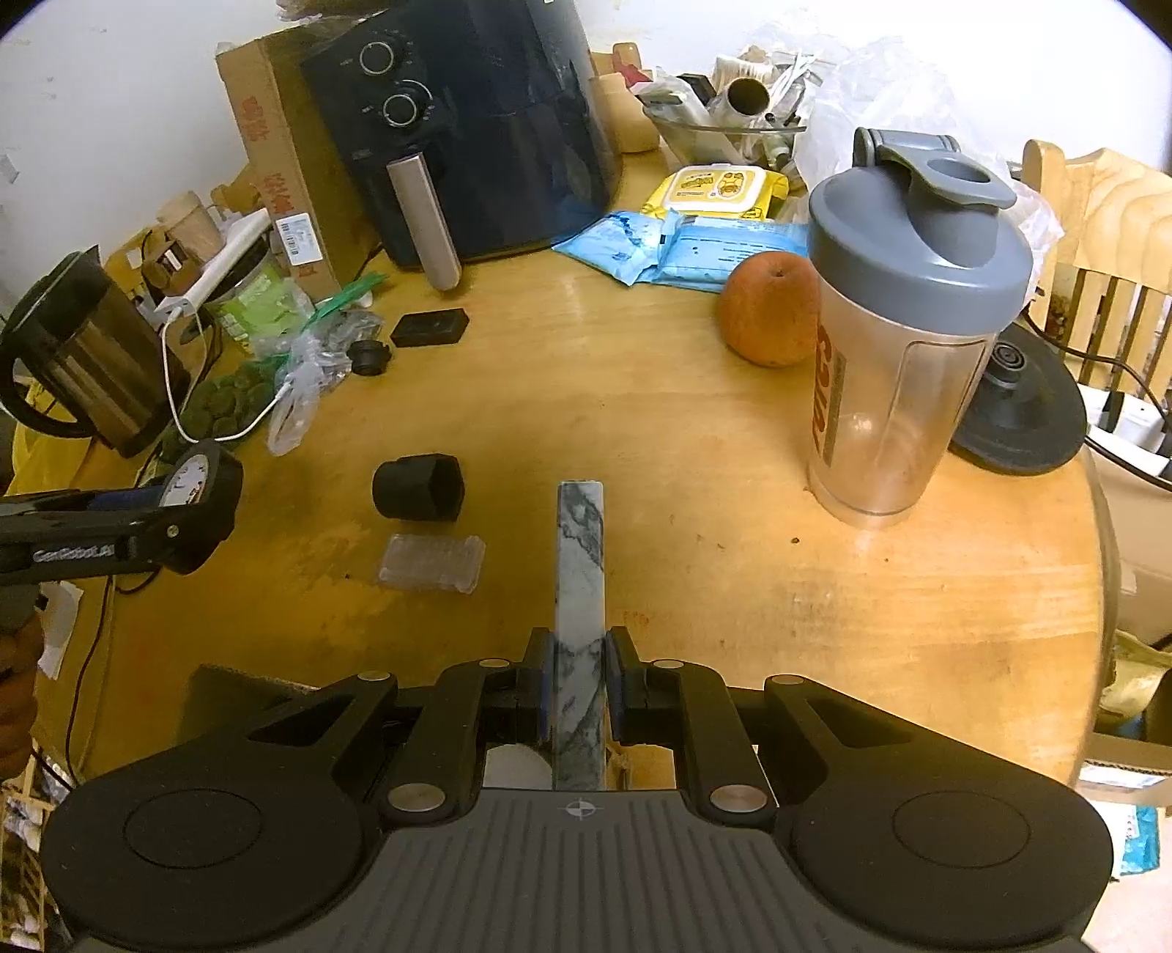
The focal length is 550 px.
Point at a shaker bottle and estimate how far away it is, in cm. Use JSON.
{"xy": [909, 330], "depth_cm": 16.0}
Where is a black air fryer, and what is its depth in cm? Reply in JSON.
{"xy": [469, 125], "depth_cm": 37.8}
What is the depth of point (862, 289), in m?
0.16
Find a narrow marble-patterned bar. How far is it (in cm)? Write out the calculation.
Position in the image: (581, 580)
Edge pixels: (554, 635), (605, 635)
Apparent span = 605 - 554 = 51 px
Actual span ≈ 1.1 cm
Distance = focal length * actual span / apparent span = 550 * 1.1 / 51 = 11.9 cm
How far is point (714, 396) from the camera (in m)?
0.35
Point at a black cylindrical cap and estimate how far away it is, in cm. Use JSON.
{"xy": [418, 488], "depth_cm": 32.0}
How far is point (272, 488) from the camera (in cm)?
41.5
